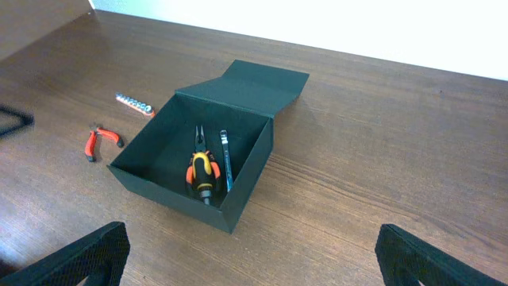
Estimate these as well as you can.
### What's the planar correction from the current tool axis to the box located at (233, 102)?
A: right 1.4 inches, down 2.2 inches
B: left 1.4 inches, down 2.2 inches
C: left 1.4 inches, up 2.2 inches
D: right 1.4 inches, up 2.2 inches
B

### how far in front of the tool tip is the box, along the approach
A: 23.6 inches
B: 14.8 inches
B

